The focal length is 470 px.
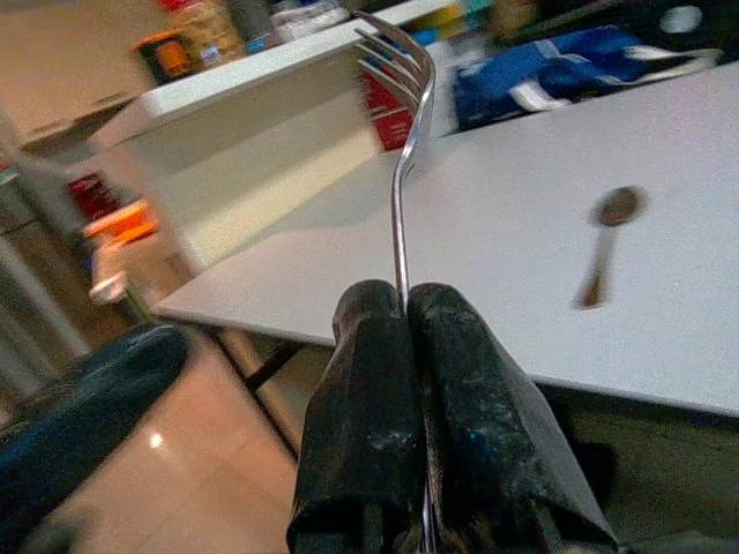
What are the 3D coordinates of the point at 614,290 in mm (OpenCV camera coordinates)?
(174, 13, 332)

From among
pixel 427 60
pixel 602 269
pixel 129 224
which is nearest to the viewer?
pixel 427 60

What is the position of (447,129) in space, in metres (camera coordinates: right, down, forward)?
(0.172, -0.316, 1.041)

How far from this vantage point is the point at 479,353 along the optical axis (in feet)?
0.225

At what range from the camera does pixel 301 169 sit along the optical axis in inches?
37.57

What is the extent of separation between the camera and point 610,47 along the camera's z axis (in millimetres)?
883

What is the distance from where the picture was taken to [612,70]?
86.8 centimetres

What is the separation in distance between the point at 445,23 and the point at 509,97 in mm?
235

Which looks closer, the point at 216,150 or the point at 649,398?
the point at 649,398

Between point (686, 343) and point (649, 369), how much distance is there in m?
0.029

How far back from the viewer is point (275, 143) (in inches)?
36.25

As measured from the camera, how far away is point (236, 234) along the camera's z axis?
2.900ft

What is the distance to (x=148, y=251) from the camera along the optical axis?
1006 millimetres

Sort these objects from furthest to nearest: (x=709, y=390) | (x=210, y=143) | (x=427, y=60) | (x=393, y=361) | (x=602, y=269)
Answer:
(x=210, y=143) > (x=602, y=269) > (x=709, y=390) > (x=427, y=60) > (x=393, y=361)

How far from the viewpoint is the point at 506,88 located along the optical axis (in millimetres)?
920

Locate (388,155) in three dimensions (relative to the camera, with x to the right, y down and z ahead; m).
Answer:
(0.043, -0.271, 1.088)

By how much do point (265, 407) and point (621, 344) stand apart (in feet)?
2.293

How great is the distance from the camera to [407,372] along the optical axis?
6.7 cm

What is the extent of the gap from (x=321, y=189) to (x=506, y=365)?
944 mm

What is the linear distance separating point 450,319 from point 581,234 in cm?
37.9

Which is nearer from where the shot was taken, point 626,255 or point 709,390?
point 709,390

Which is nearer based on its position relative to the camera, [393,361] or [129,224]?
[393,361]

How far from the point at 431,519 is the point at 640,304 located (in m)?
0.302
